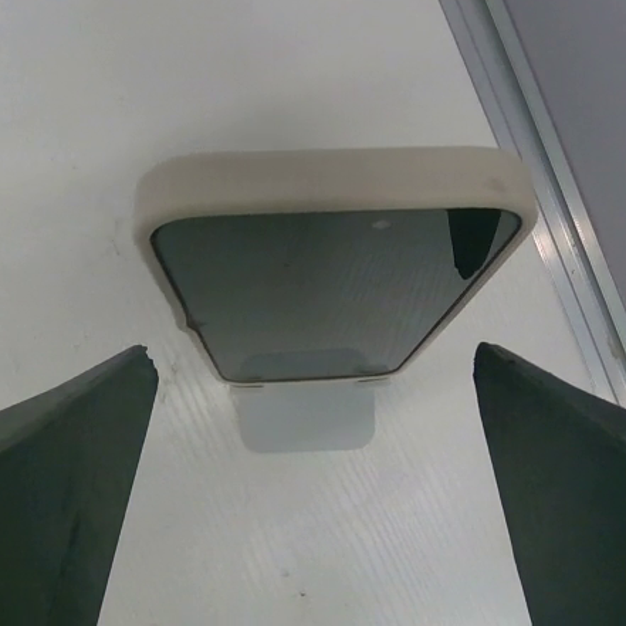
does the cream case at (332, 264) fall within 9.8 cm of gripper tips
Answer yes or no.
yes
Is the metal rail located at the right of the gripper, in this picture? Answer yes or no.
yes
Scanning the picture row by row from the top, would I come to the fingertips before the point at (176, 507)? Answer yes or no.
yes
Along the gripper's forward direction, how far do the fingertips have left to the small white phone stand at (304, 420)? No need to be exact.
4 cm
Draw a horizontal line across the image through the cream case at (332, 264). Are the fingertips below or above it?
below
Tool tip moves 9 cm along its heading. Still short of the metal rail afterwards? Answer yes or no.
yes
